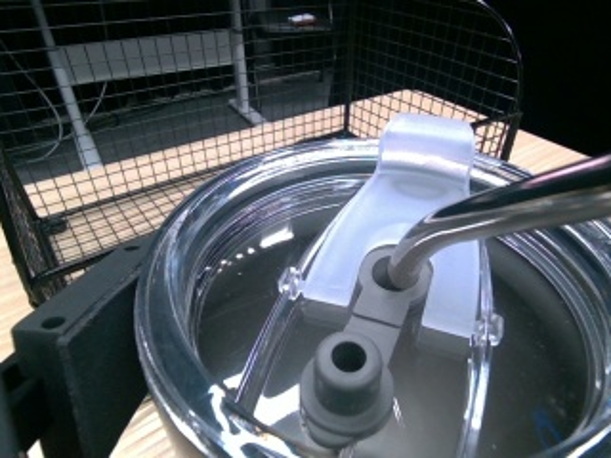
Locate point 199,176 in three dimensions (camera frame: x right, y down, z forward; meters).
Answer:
(-0.104, -0.052, 0.424)

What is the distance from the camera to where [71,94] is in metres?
1.74

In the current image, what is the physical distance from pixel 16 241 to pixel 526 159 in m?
0.50

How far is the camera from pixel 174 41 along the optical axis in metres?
1.86

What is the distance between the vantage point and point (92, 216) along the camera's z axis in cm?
37.5

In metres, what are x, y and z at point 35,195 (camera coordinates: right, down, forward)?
(-0.240, -0.030, 0.391)

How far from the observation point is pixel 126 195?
395mm

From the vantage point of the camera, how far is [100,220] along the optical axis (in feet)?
1.21

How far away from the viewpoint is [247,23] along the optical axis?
2.02 metres

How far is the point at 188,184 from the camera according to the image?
415 millimetres

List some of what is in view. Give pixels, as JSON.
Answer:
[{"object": "bent metal straw", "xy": [548, 195]}, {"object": "lid", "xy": [415, 315]}]

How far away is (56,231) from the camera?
0.35 m
